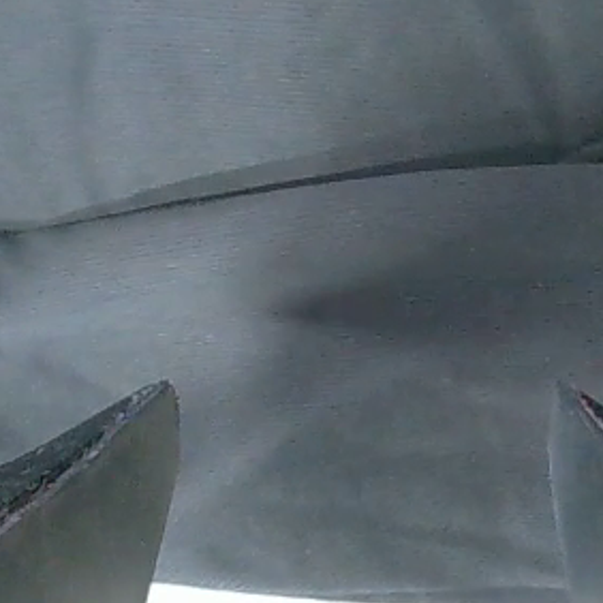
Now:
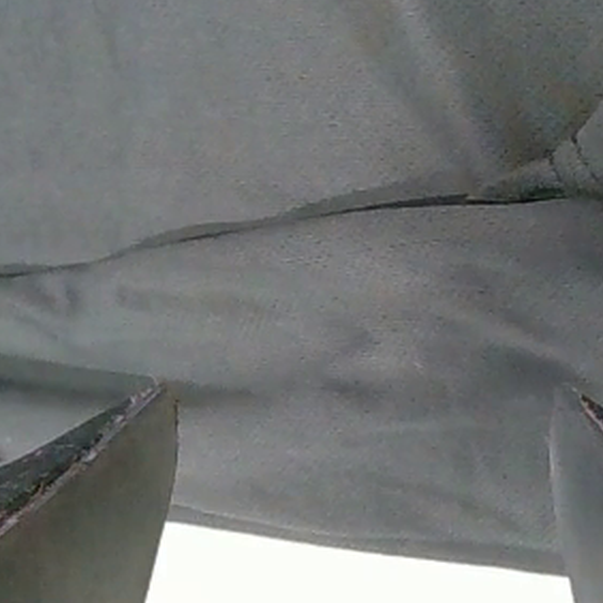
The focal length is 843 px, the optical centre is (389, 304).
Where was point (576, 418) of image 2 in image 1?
on the gripper
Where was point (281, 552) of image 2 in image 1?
out of view
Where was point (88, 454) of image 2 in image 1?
on the gripper
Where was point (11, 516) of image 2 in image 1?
on the gripper
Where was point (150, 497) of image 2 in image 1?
on the gripper
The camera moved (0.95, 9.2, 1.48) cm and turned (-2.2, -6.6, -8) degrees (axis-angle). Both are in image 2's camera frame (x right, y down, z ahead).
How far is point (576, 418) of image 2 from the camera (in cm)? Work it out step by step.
Same point in image 1: it moves with the camera, so can't triangulate
Depth by eye ≈ 12.9 cm
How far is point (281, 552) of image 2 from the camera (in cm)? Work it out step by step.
Same point in image 1: out of view, so can't triangulate
Depth by eye ≈ 26.2 cm
